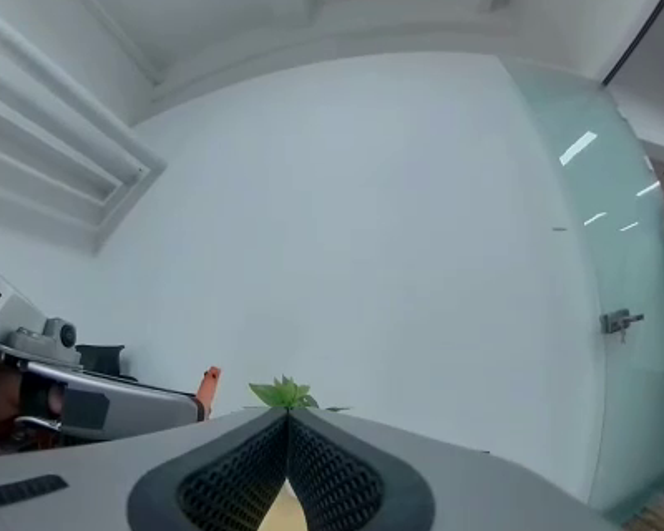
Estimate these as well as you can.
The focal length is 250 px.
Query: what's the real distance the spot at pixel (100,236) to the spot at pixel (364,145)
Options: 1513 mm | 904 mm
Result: 1513 mm
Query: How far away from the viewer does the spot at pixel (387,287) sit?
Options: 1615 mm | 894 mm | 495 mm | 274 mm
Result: 894 mm
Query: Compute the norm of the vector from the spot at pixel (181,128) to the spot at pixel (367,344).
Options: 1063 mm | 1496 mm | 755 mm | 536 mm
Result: 1496 mm
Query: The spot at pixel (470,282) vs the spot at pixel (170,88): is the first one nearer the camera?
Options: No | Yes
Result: Yes
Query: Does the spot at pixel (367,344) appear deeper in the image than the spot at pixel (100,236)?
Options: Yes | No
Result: No
